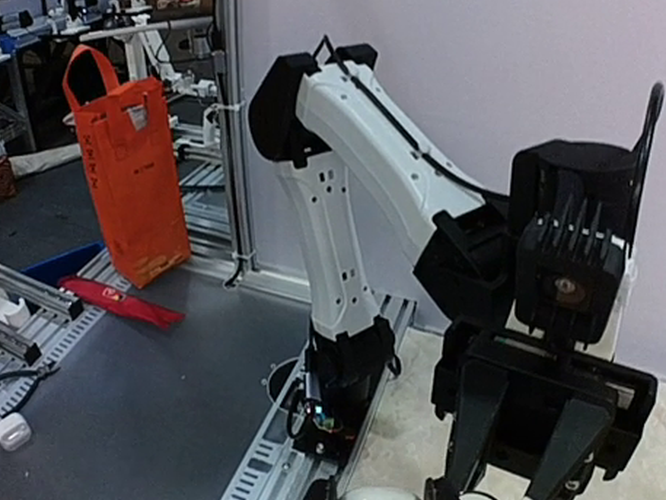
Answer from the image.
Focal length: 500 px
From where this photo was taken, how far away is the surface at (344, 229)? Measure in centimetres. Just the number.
49.8
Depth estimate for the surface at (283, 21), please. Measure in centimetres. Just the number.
60.3
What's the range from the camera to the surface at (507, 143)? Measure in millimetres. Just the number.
585
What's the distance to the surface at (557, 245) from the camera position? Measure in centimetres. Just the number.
14.4
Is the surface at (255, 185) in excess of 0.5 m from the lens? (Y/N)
Y
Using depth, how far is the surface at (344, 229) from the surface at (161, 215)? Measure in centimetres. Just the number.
40.7
